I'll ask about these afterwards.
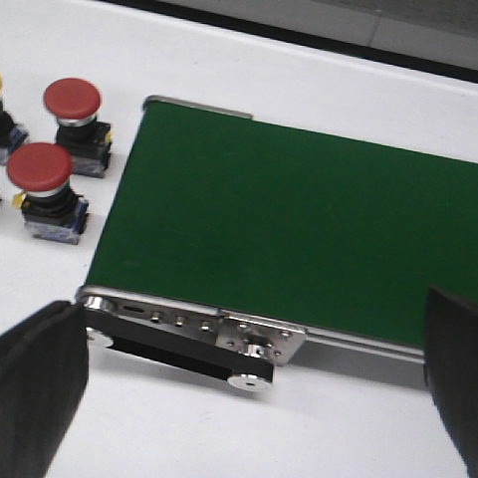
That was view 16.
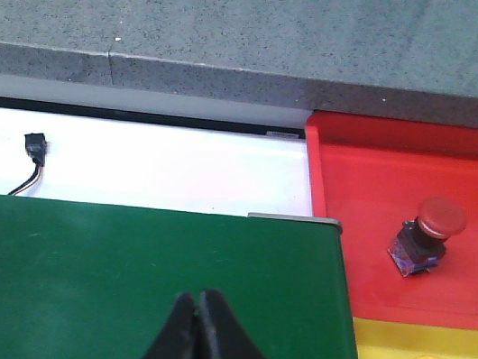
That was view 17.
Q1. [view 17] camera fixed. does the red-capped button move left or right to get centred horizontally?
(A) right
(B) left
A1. B

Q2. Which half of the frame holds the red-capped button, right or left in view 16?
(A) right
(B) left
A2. B

